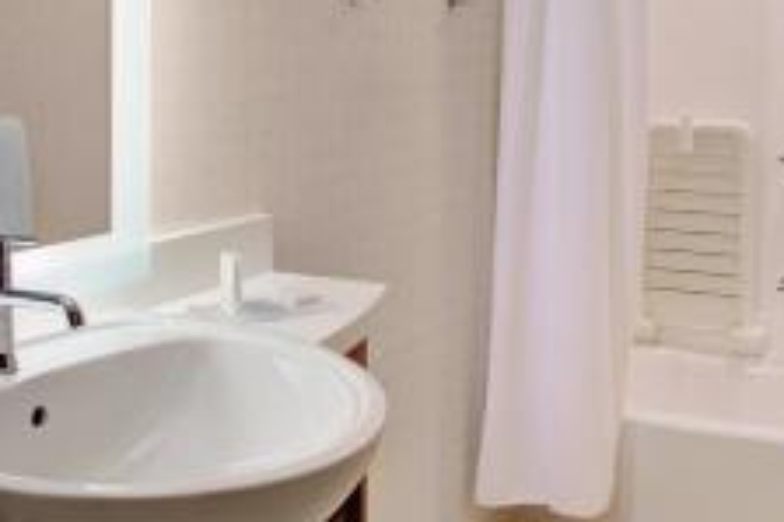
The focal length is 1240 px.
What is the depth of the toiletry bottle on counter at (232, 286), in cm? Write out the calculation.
Edge pixels: (231, 250), (231, 313)
True size ≈ 9.9 cm
Apparent size = 313 - 250 = 63 px
Depth = focal length * true size / apparent size = 1240 * 9.9 / 63 = 194.9 cm
